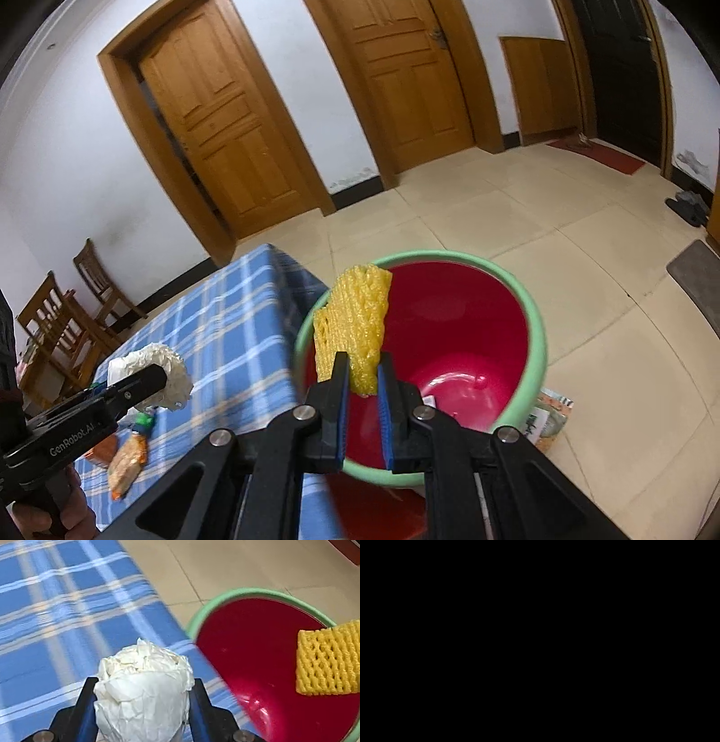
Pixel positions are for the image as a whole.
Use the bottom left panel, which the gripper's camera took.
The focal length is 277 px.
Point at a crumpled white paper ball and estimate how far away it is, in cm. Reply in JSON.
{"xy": [143, 704], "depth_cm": 9.3}
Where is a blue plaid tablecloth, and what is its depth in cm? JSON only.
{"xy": [5, 605], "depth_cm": 26.6}
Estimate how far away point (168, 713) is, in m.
0.097
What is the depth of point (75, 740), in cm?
7.4
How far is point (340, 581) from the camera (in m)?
1.418
